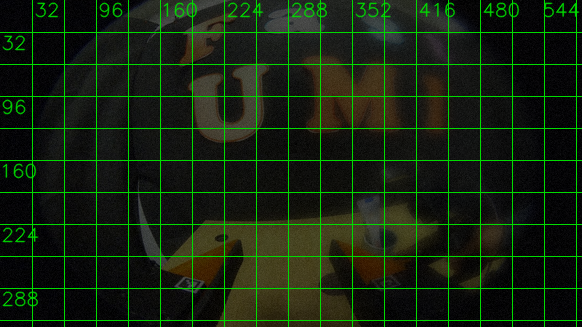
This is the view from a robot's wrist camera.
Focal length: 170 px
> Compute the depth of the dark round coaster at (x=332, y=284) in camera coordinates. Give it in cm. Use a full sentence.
The z-distance from the camera to the dark round coaster at (x=332, y=284) is 34.4 cm.
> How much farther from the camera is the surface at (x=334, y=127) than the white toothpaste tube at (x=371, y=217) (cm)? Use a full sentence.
The surface at (x=334, y=127) is more remote from the camera than the white toothpaste tube at (x=371, y=217) by 26.1 cm.
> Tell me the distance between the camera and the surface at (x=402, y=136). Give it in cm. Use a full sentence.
The range from the camera to the surface at (x=402, y=136) is 63.7 cm.
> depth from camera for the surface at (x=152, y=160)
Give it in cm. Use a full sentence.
The surface at (x=152, y=160) lies at roughly 60.3 cm from the camera.
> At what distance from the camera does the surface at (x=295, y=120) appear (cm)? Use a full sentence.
In camera coordinates, the surface at (x=295, y=120) has a depth of 62.0 cm.
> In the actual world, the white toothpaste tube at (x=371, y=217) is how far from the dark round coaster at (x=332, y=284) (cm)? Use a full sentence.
The segment joining the white toothpaste tube at (x=371, y=217) and the dark round coaster at (x=332, y=284) has a length of 24.5 cm.
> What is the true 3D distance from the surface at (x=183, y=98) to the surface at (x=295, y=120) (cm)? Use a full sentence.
The real-world distance between the surface at (x=183, y=98) and the surface at (x=295, y=120) is approximately 52.6 cm.
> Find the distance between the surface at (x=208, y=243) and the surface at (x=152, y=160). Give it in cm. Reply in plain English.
Straight-line distance, the surface at (x=208, y=243) to the surface at (x=152, y=160): 51.0 cm.
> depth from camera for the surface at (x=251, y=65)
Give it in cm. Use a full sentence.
The distance between the lens and the surface at (x=251, y=65) is 56.2 cm.
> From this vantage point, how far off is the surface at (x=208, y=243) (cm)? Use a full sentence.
In this image, the depth of the surface at (x=208, y=243) is roughly 53.9 cm.
